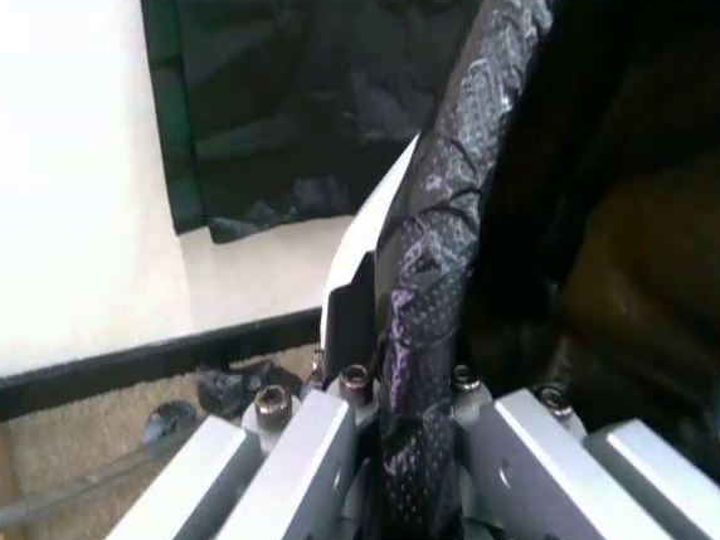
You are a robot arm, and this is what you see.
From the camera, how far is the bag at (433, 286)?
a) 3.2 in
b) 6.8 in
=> a
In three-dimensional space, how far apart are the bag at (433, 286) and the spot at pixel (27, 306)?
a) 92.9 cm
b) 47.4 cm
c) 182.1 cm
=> b
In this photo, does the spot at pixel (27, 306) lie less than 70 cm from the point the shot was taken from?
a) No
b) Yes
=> b
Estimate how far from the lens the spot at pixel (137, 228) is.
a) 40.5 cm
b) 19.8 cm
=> a
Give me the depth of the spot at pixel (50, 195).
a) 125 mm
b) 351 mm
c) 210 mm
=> b
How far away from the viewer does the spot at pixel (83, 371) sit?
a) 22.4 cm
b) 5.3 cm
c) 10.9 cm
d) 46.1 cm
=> d
